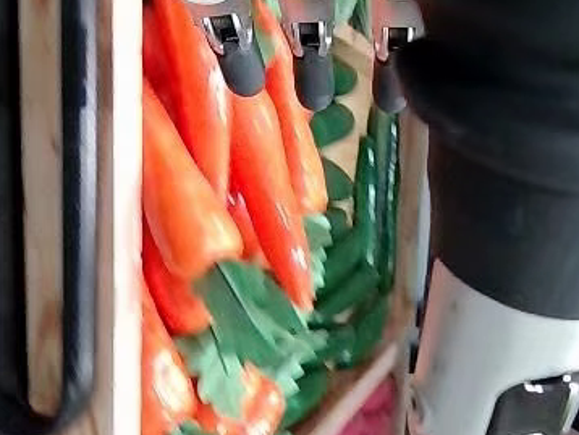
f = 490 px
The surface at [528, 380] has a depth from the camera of 7.0 cm.
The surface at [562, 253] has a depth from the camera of 5.7 cm.
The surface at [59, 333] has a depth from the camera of 23.5 cm.
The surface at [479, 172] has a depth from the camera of 5.9 cm.
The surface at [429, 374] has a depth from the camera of 8.2 cm.
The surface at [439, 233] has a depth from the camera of 7.1 cm.
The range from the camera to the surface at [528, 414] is 7.4 cm.
